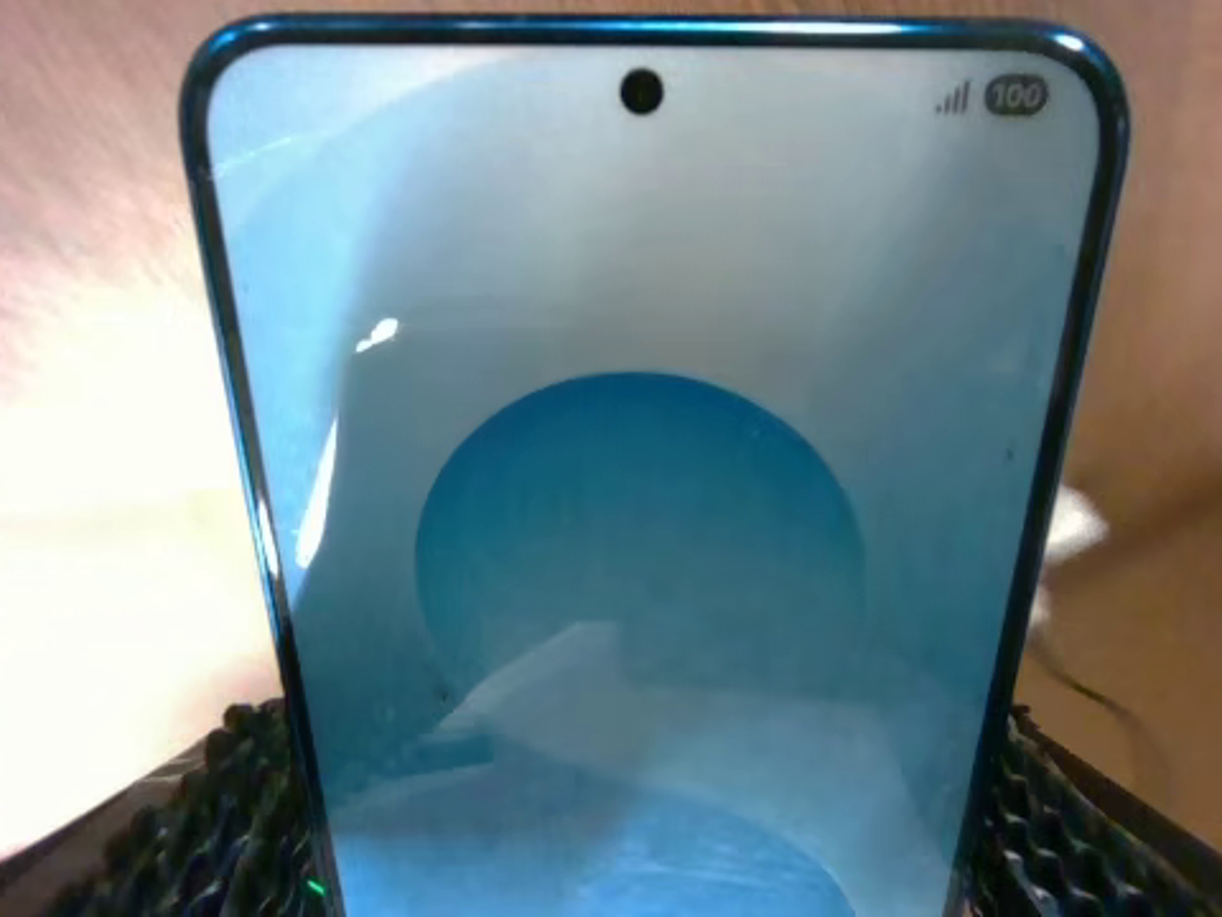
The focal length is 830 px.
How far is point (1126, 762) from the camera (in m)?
0.811
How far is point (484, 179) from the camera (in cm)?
6.9
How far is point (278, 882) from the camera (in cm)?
8.4
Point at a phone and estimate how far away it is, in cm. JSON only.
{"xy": [653, 268], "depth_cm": 7.2}
